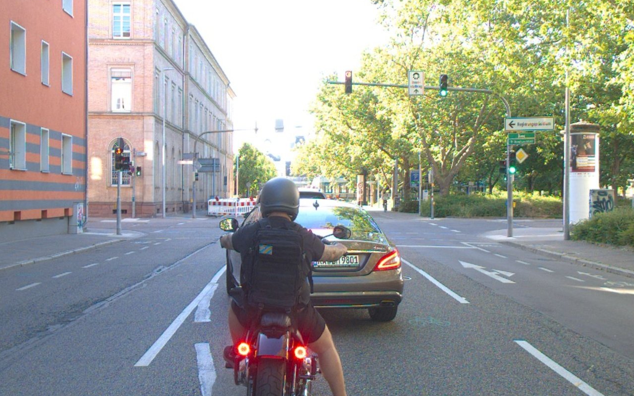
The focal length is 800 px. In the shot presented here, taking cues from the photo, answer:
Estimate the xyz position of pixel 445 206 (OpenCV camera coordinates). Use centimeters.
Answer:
(886, 53, 5531)

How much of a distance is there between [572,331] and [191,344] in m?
4.35

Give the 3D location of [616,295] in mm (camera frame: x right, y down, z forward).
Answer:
(4847, 1496, 12971)

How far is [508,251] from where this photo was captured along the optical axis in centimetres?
2330

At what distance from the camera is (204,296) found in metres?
12.3

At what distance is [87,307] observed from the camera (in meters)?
11.3

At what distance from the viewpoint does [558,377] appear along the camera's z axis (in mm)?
6897

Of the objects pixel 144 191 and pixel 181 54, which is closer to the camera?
pixel 144 191

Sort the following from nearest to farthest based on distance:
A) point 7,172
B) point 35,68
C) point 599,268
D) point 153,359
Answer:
point 153,359 → point 599,268 → point 7,172 → point 35,68

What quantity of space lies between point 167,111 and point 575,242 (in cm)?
3466

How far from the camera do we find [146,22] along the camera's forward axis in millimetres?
48086

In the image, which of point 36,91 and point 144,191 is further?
point 144,191

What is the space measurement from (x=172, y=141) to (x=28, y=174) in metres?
30.7

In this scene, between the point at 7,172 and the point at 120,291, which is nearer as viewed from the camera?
the point at 120,291

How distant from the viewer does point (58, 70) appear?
27.6 meters

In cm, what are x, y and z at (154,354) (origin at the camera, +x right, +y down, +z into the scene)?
(-158, 145, 782)

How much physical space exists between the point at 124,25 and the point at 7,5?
3289cm

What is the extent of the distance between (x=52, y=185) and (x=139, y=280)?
13654 millimetres

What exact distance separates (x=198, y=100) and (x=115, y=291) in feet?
179

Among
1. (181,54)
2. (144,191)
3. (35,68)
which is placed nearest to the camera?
(35,68)

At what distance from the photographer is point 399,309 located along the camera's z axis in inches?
377

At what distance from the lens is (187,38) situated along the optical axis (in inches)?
2381

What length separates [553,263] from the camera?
19393 millimetres
